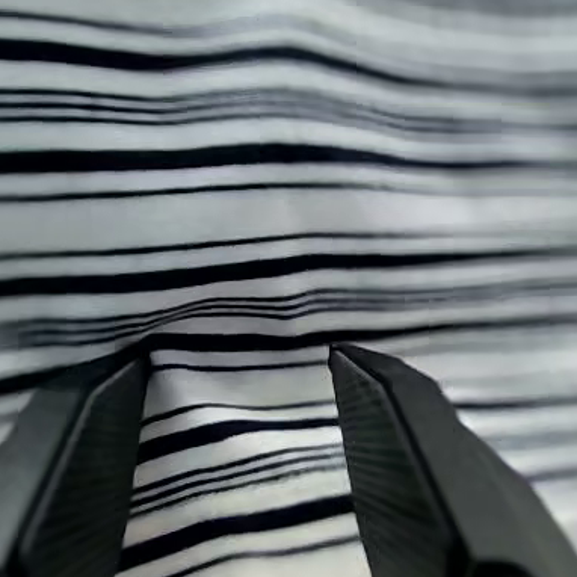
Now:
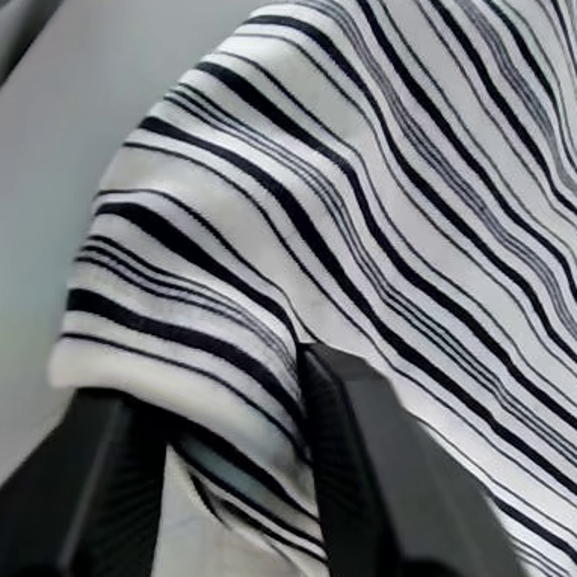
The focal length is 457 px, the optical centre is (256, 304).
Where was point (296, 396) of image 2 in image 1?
moved
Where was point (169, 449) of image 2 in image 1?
moved
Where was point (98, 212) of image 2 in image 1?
moved
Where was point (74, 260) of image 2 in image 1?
moved
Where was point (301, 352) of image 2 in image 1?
on the gripper
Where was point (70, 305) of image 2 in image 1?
moved
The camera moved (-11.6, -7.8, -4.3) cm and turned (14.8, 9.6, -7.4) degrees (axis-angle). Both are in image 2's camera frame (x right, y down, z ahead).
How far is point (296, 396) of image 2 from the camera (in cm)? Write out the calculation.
In image 1: it moved, so can't triangulate
Estimated depth ≈ 8.7 cm
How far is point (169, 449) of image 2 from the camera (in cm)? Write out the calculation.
In image 1: it moved, so can't triangulate
Estimated depth ≈ 8.1 cm
